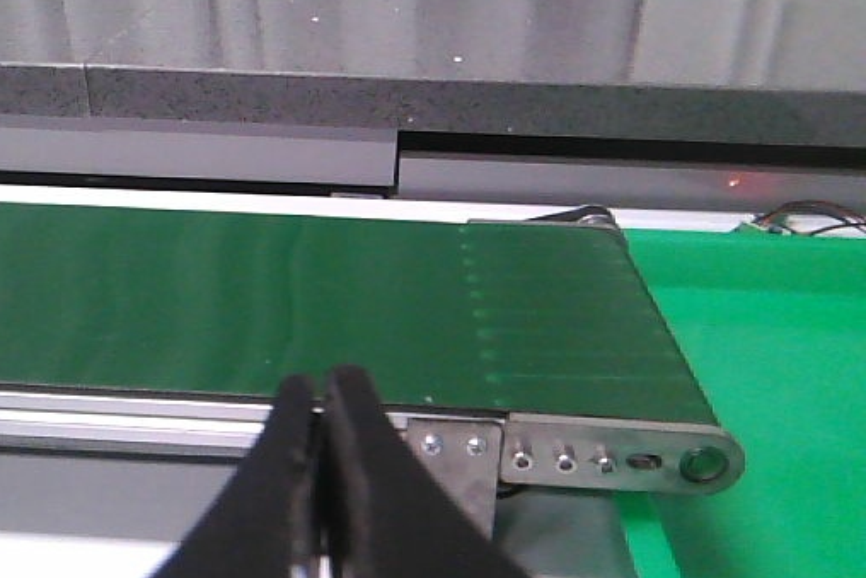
[request] At what distance from the camera does the green tray at pixel (779,398) appear? (Unit: centimeters)
[reply] Somewhere near 40.7 centimetres.
[request] Does the green tray at pixel (779,398) appear on the left or right relative to the tool tip?
[reply] For the green tray at pixel (779,398), it's right.
